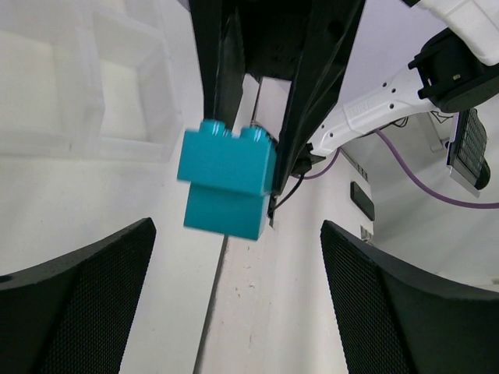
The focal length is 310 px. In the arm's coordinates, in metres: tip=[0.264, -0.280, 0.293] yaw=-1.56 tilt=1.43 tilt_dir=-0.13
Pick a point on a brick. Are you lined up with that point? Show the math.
Brick: at (227, 187)
Where the gripper would land if lowered straight down: (61, 289)
Error right in the image ≈ -0.034 m (measured parallel to the ground, though from here the point appears right of the landing spot)
Error up in the image ≈ -0.005 m (measured parallel to the ground, though from here the point appears above the landing spot)
Image right, in the arm's axes = (cos(yaw), sin(yaw)) = (cos(-1.56), sin(-1.56)) = (0.011, -1.000)
Image up, in the arm's axes = (-sin(yaw), cos(yaw)) = (1.000, 0.011)
Move = error right × image right + error up × image up = -0.034 × (0.011, -1.000) + (-0.005) × (1.000, 0.011) = (-0.005, 0.034) m
New position = tip + move = (0.264, -0.280) + (-0.005, 0.034) = (0.259, -0.246) m
Length of the move = √((-0.005)² + 0.034²) = 0.034 m
Lined up (within 0.02 m)? 0.034 ≥ 0.02, so no
